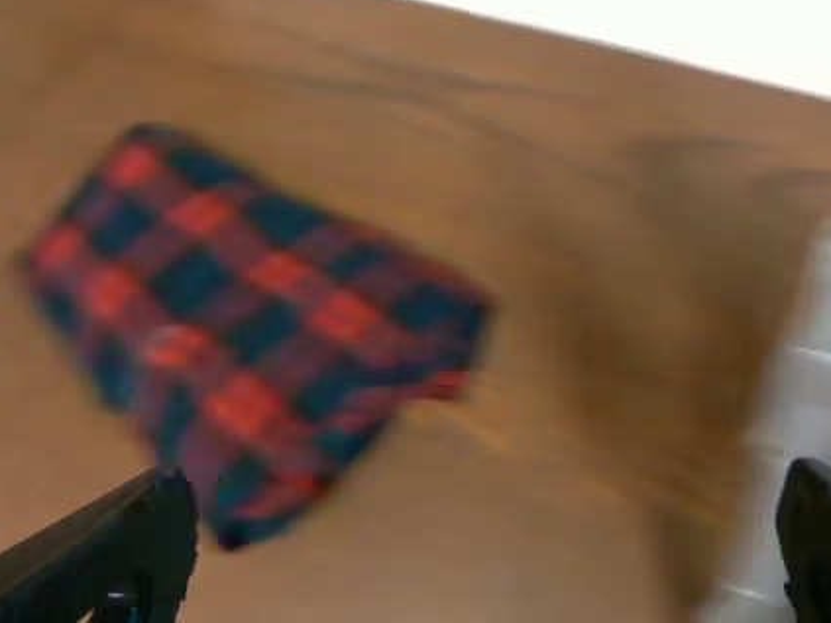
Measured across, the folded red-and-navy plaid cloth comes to 0.189 meters.
